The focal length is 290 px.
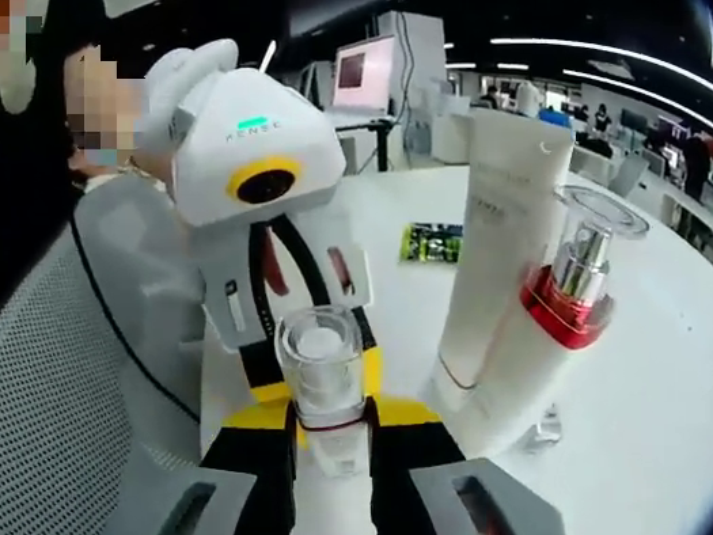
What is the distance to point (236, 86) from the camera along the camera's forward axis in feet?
0.279

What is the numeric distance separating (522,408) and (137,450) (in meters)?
0.271

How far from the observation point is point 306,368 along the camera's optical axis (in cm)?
9.4

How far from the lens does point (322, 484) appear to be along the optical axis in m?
0.143

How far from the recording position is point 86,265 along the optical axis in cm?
18.3

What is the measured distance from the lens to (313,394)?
0.314 ft

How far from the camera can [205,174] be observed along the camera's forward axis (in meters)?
0.084

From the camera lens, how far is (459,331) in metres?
0.159

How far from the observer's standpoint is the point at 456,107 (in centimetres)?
322.1

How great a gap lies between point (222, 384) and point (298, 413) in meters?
0.142

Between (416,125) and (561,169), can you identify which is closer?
(561,169)

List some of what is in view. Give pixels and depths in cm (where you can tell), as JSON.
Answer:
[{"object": "white table", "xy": [663, 408]}, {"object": "cap", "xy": [321, 346], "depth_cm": 9.8}, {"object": "tall white tube", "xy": [493, 258], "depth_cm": 12.7}, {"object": "green packet", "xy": [432, 242], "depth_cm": 38.6}, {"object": "grey mesh chair", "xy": [38, 408]}, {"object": "red collar", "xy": [562, 323], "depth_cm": 8.5}]

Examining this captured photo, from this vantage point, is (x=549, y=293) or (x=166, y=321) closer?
(x=549, y=293)

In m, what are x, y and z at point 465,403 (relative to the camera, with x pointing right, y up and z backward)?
(0.071, -0.086, -0.160)

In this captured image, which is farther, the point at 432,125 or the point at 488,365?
the point at 432,125

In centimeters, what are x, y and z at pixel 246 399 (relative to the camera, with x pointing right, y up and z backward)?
(-8.4, -10.3, -19.5)

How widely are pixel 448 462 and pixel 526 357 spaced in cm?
6.2

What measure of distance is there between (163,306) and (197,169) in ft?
0.842
